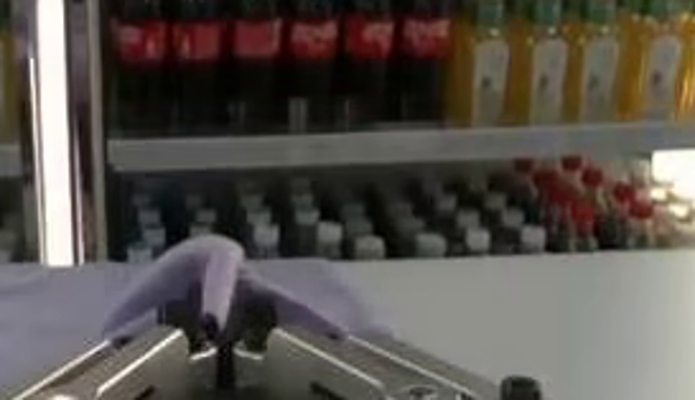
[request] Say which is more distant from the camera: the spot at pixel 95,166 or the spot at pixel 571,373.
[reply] spot at pixel 95,166
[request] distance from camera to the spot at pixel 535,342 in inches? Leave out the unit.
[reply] 18.3
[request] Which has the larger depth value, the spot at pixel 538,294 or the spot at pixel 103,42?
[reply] spot at pixel 103,42
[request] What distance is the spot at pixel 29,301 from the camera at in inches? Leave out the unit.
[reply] 18.1
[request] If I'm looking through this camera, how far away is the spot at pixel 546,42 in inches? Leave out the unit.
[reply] 43.1
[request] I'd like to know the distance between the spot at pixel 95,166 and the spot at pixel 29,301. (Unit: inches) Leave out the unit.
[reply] 20.6
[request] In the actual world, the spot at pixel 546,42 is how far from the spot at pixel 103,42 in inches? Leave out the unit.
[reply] 21.5
